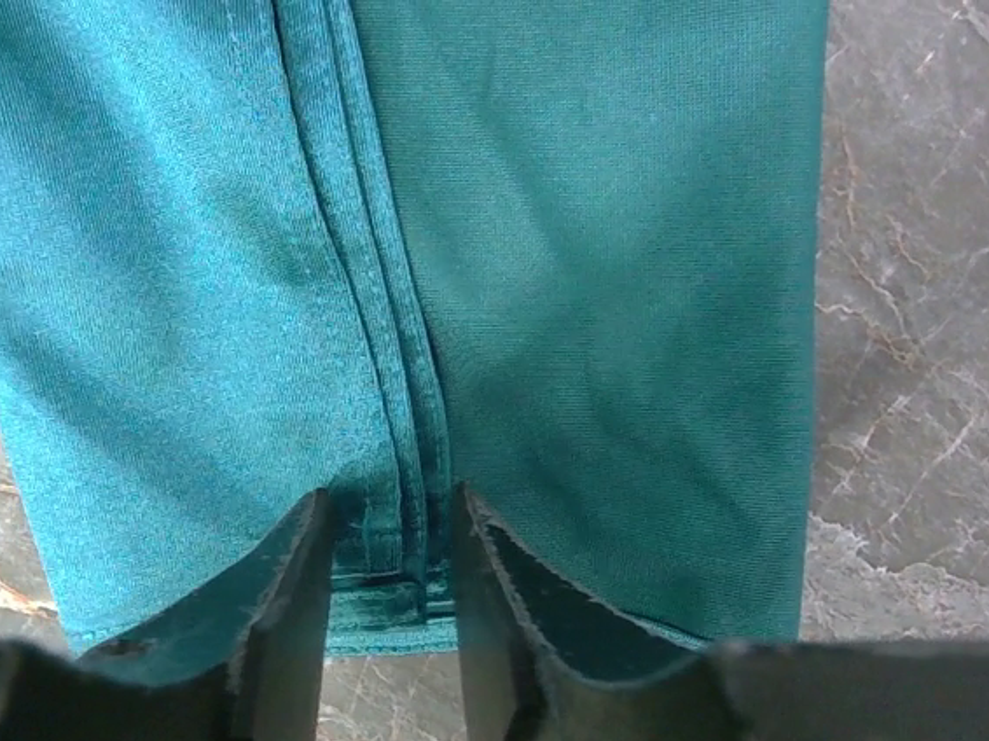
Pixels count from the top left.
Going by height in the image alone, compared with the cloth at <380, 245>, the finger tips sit lower.
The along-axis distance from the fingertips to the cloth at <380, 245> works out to 0.030 meters.
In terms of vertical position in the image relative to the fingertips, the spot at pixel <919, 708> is further down.
